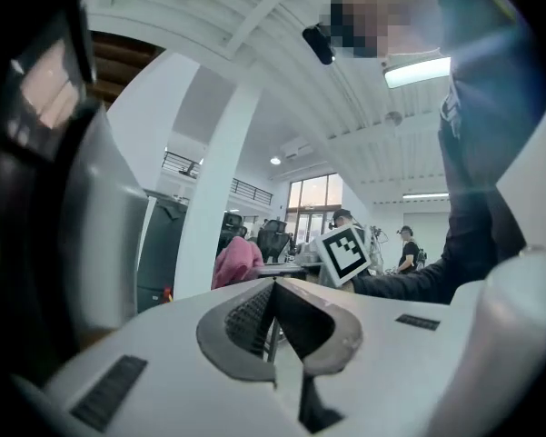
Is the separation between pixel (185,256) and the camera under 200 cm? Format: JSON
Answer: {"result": true}
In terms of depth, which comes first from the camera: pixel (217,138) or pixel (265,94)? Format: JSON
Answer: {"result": "pixel (217,138)"}
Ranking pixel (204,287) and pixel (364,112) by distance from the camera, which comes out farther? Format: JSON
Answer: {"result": "pixel (364,112)"}
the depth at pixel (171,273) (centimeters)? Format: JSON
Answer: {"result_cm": 101.4}
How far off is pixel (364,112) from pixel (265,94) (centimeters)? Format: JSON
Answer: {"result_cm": 133.3}
